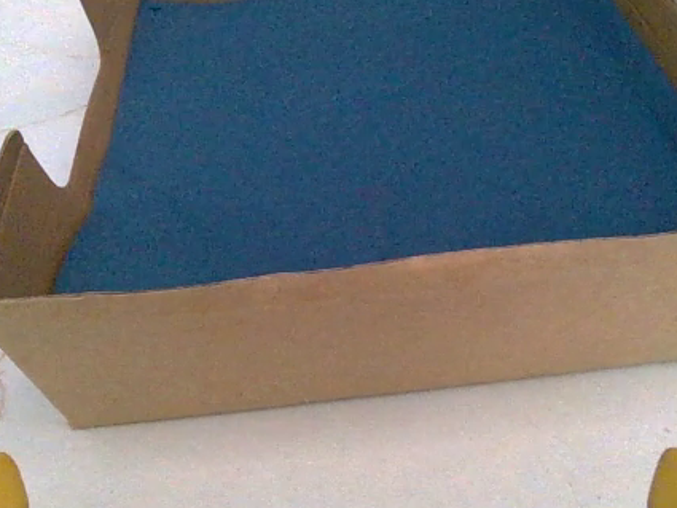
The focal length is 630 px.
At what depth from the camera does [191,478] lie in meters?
0.156

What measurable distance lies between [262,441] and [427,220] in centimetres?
8.2

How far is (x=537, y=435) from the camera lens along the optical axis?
6.14 inches

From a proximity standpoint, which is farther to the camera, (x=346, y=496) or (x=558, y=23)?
(x=558, y=23)

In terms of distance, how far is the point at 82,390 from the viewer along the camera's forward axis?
0.149 metres

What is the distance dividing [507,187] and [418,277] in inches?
3.56

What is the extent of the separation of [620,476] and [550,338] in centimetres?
3.8

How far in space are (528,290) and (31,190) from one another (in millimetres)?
129

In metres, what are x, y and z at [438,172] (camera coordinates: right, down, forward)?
(0.033, -0.027, 0.206)

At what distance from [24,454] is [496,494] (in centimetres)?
12.1

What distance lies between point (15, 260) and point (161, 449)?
6.0 cm

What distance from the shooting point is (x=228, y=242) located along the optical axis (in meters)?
0.194

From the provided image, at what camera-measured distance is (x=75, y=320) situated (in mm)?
125

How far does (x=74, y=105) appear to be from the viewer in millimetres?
261

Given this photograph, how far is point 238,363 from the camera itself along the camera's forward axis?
0.144m

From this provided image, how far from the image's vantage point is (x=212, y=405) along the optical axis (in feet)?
0.528

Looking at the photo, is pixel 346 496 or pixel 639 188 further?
pixel 639 188

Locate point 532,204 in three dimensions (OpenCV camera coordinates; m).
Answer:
(0.060, -0.015, 0.194)

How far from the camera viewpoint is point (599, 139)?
0.209m

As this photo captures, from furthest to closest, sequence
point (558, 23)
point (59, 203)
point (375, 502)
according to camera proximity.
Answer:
point (558, 23) > point (59, 203) > point (375, 502)

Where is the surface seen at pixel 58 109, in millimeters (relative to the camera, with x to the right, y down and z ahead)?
(-119, -61, 261)

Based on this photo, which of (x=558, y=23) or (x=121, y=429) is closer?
(x=121, y=429)

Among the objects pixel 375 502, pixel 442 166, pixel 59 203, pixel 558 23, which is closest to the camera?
pixel 375 502
